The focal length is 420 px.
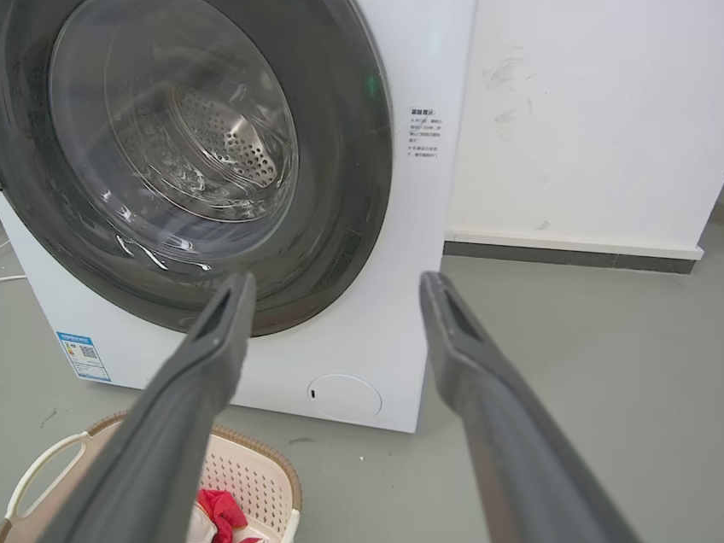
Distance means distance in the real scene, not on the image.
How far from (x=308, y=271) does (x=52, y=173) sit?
342 mm

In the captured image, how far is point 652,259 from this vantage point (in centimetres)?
111.3

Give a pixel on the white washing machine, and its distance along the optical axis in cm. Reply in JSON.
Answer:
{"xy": [434, 60], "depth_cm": 37.6}

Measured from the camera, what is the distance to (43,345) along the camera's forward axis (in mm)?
854

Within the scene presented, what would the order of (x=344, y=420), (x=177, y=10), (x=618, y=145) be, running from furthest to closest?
(x=618, y=145)
(x=344, y=420)
(x=177, y=10)

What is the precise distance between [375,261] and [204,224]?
0.248m

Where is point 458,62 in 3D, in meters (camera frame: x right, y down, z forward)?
(0.085, -0.185, 0.375)

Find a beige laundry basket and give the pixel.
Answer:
(43, 478)

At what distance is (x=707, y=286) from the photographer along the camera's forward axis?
3.556 ft

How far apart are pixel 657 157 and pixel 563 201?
0.688ft

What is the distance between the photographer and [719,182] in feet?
3.225

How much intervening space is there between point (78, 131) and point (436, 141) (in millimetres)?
425

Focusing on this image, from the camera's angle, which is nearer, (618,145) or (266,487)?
(266,487)

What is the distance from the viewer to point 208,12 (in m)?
0.374

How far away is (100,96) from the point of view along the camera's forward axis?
46.4cm

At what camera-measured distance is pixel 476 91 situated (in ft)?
3.066

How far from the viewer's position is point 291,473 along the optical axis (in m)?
0.485

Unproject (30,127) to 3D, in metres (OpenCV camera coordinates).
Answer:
(-0.385, -0.167, 0.450)
